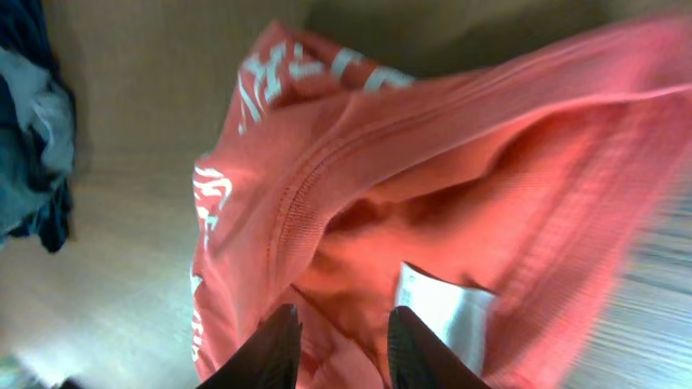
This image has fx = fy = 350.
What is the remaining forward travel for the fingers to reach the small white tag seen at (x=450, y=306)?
Looks like 3.3 centimeters.
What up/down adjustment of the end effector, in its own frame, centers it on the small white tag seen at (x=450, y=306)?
It's 2.4 centimeters down in the gripper's frame.
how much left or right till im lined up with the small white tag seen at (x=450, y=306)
About 4.1 centimeters right, I think.
